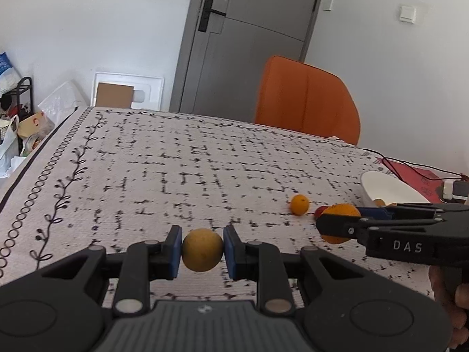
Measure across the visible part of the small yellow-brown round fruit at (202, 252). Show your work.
Physical size ~ 2.3 cm
Endpoints: (202, 228), (202, 272)
Size in pixels = 272 - 228 = 44 px
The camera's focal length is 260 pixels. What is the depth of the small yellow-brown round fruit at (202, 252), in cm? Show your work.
Depth = focal length * physical size / size in pixels = 260 * 2.3 / 44 = 13.6 cm
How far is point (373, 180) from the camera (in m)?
0.363
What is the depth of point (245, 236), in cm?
24.5
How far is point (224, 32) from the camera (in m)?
1.478
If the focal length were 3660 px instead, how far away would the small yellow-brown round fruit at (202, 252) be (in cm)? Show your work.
Depth = focal length * physical size / size in pixels = 3660 * 2.3 / 44 = 191.3 cm
